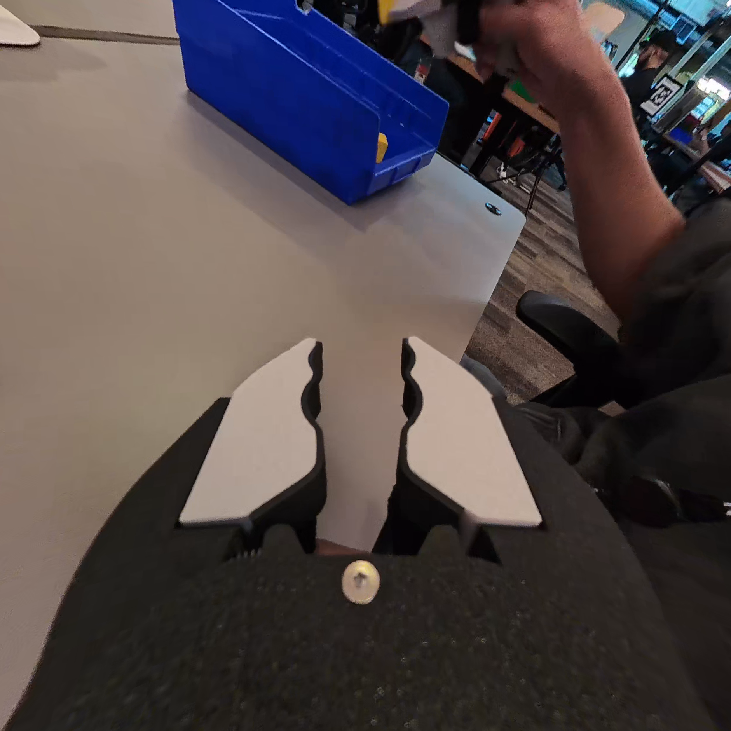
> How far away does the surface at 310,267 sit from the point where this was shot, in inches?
11.8 inches
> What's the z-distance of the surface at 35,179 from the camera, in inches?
9.4 inches
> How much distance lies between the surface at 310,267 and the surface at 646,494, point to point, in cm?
31.4 centimeters
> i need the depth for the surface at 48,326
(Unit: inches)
7.4 inches
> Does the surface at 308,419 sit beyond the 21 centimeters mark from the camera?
No
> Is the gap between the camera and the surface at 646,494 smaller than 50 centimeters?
Yes
